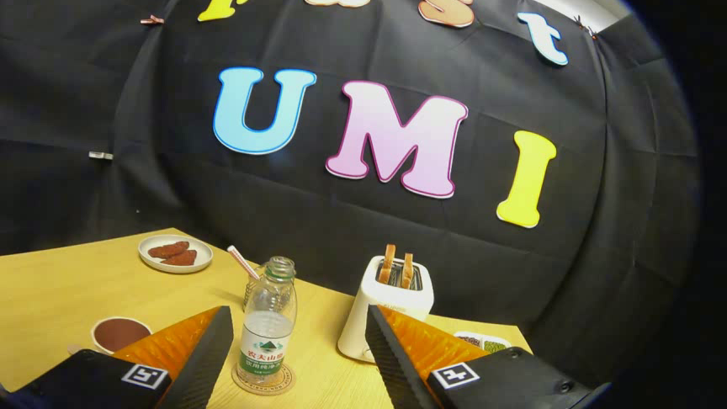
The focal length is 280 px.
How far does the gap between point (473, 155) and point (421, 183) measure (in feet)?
0.544

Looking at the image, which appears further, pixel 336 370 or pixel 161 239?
pixel 161 239

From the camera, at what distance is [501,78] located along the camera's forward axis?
65.4cm

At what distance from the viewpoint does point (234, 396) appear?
0.235m

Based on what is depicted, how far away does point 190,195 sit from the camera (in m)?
0.774

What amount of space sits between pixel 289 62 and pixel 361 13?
303 millimetres

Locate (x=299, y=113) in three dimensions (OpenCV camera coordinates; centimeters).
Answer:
(-16.6, -28.8, 70.4)

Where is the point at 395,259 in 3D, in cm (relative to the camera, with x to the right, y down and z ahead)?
(7.0, 13.3, 57.7)

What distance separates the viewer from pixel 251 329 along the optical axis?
9.80 inches

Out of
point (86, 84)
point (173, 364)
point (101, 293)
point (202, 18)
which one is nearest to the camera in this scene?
point (173, 364)

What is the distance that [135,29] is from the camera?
24.22 inches

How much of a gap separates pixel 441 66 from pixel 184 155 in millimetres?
861

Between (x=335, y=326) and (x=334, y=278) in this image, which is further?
(x=334, y=278)

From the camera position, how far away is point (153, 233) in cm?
68.0

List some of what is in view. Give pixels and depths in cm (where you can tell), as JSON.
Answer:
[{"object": "table", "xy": [35, 296]}, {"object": "toaster", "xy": [379, 293], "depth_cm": 37.7}, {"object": "bottle", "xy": [267, 330], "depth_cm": 24.7}, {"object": "coaster", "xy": [283, 382], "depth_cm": 28.6}, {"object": "cup", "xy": [256, 286]}]

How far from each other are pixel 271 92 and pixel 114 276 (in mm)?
699

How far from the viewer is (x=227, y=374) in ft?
0.896

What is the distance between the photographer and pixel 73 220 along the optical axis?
59.0 centimetres
